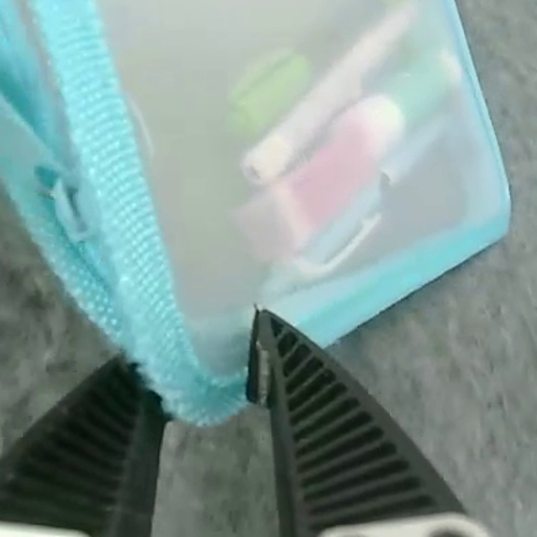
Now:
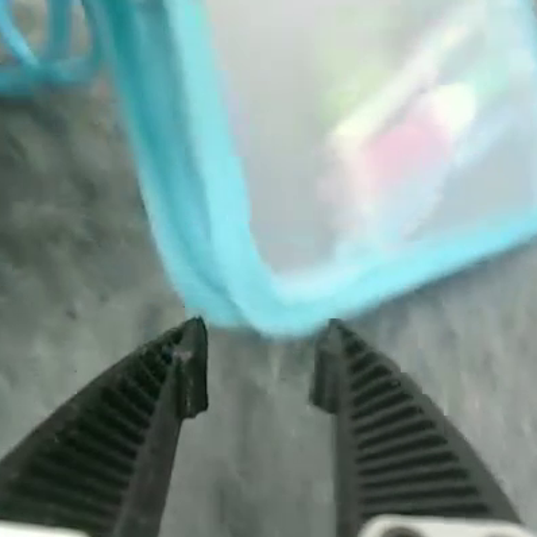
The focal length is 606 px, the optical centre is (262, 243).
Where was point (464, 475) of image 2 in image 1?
on the gripper
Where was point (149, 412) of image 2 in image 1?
on the gripper
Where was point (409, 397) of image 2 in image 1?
on the gripper
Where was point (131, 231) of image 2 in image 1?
out of view
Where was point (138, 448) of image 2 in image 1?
on the gripper
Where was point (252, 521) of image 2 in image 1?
out of view
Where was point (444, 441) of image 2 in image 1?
on the gripper
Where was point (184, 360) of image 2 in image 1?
on the gripper
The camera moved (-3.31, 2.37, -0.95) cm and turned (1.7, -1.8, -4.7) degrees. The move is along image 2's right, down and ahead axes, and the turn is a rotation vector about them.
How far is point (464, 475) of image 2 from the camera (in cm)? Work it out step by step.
Same point in image 1: it moves with the camera, so can't triangulate
Depth by eye ≈ 8.6 cm
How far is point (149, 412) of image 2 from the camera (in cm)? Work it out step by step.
Same point in image 1: it moves with the camera, so can't triangulate
Depth by eye ≈ 10.5 cm
